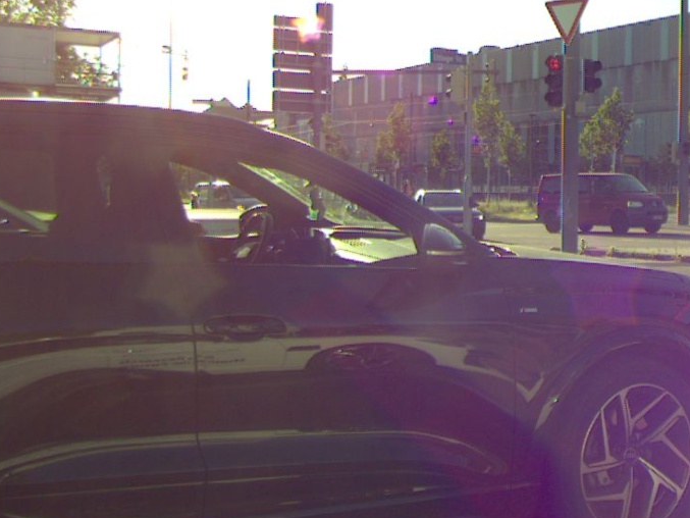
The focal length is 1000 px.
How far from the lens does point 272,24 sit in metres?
33.0

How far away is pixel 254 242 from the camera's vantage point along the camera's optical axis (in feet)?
16.2

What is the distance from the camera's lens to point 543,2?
52.1ft

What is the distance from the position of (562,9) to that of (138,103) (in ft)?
43.8

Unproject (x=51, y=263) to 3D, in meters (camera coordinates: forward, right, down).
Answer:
(3.13, -0.83, 0.00)

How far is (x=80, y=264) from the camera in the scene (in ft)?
10.5

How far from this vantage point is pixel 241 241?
14.9 feet

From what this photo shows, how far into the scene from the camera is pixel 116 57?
48.6m

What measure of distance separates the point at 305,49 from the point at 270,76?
1.45m

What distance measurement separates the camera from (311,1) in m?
33.4

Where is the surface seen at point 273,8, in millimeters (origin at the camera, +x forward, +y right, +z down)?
(32986, -2239, -7837)

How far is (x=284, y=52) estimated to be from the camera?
33.2m

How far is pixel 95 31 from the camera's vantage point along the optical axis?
170 feet

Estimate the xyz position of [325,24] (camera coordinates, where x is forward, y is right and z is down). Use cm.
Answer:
(3337, -61, -745)
